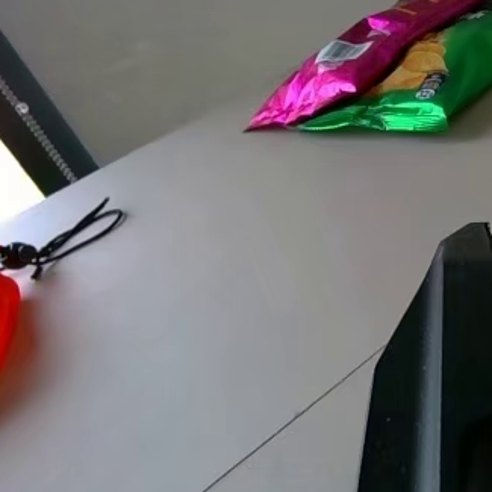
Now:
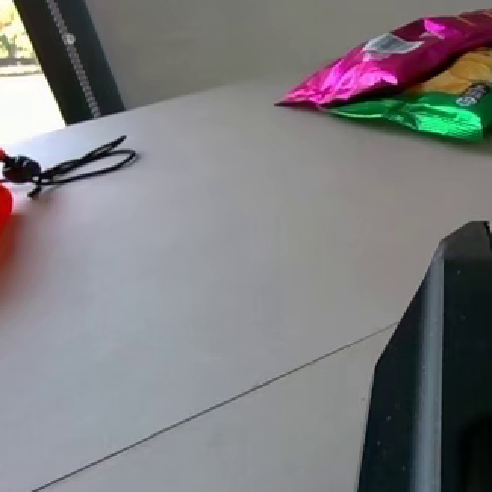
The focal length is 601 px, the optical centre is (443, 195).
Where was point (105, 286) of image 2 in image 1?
[131, 353]
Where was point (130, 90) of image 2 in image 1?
[95, 142]
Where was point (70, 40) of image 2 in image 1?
[23, 108]
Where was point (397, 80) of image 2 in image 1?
[355, 87]
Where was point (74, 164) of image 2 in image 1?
[67, 236]
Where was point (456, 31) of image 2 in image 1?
[400, 23]
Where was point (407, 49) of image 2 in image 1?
[358, 52]
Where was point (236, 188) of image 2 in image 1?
[228, 227]
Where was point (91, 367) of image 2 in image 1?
[141, 433]
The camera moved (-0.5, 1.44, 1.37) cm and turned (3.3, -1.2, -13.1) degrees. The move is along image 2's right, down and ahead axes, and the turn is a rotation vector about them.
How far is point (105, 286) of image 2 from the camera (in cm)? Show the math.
Match in image 1: (131, 353)
Lens distortion: small
Corrected for the turn = (131, 353) rotated by (-3.3, 1.2, 13.1) degrees = (111, 314)
Parallax in y = 314 - 286 = 28 px
Pixels from centre = 314 - 195 = 119 px
Depth = (focal length * move down - pixels from centre * move ahead) / parallax = (601 * 1.44 - 119 * 1.37) / 28 = (865.44 - 163.03) / 28 = 702.41 / 28 = 25.1 cm
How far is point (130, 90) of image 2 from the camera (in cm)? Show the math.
Match in image 1: (95, 142)
Lens distortion: too large to triangulate
Depth by eye ≈ 72.0 cm
